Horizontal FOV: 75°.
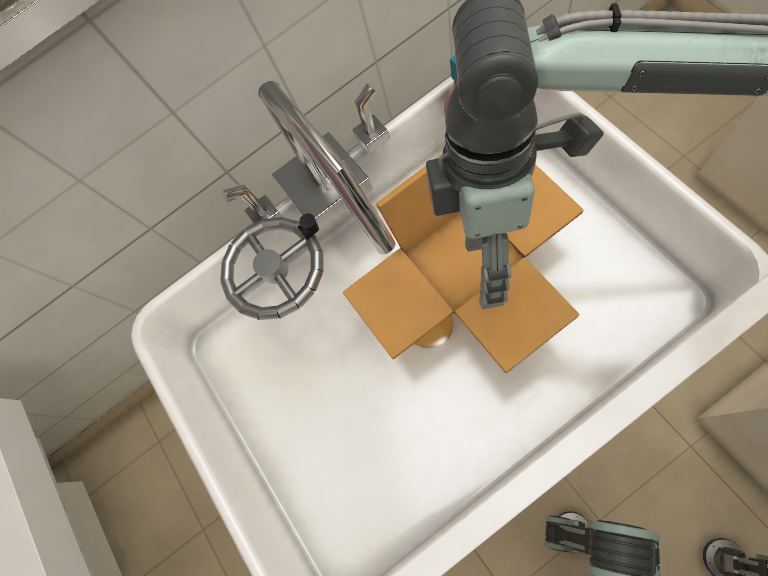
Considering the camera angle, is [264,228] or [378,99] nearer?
[264,228]

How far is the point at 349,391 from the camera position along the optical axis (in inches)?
28.40

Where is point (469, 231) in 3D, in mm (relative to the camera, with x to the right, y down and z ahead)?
(67, -44, 391)

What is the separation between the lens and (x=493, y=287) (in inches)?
18.07

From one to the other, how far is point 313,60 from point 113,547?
57.33 inches

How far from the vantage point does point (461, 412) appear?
0.684 meters

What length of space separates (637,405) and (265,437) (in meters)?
0.490

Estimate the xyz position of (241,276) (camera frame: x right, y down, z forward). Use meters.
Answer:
(-0.214, -0.017, 0.748)

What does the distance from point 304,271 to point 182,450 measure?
101.3cm

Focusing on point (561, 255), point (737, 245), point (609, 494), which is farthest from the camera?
point (609, 494)

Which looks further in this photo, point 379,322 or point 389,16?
point 389,16

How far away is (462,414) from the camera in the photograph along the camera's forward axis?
0.683 m

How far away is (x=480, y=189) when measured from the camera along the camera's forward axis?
361 mm

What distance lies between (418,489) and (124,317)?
2.963 ft

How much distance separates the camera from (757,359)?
4.287ft

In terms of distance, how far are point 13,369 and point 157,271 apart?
0.381m

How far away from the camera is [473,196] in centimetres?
36.0

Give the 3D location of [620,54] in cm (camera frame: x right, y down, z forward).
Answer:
(13.7, -13.5, 28.8)

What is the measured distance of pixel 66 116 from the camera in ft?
2.520

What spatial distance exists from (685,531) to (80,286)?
151.3 centimetres

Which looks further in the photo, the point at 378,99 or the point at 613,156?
the point at 378,99

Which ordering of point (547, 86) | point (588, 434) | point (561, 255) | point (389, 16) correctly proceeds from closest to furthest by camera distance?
point (547, 86) → point (588, 434) → point (561, 255) → point (389, 16)

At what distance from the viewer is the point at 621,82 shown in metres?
0.299
